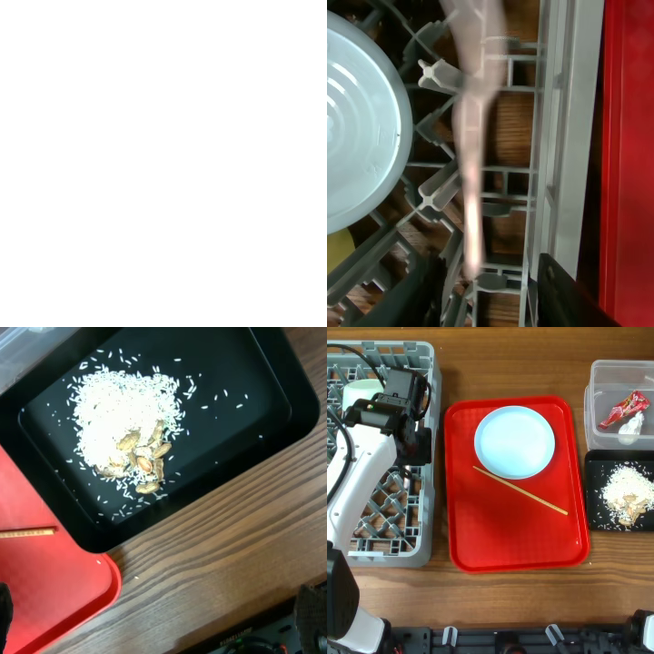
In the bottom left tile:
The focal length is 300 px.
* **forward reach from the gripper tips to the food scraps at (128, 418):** 23.6 centimetres
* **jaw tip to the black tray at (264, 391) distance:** 26.1 centimetres
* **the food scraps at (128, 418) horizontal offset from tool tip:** 2.6 centimetres to the left
